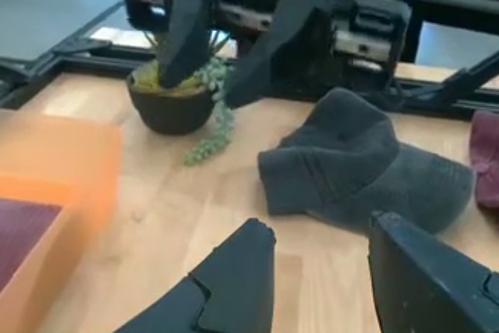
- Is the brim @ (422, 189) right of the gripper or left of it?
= right
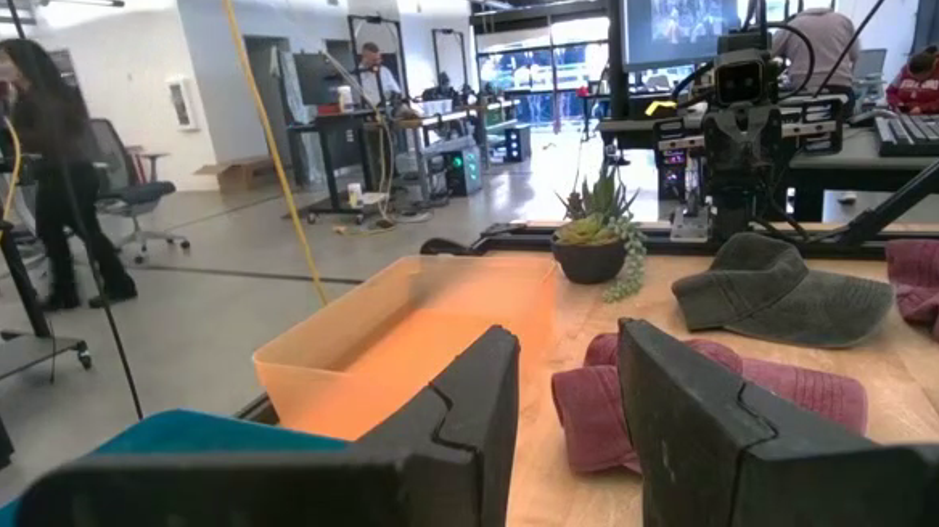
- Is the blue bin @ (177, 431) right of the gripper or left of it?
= left
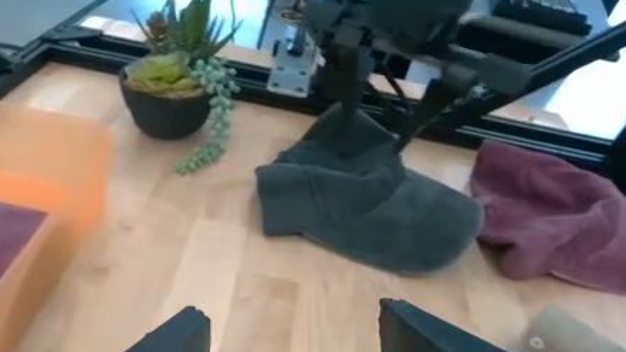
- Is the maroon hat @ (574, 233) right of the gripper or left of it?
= right
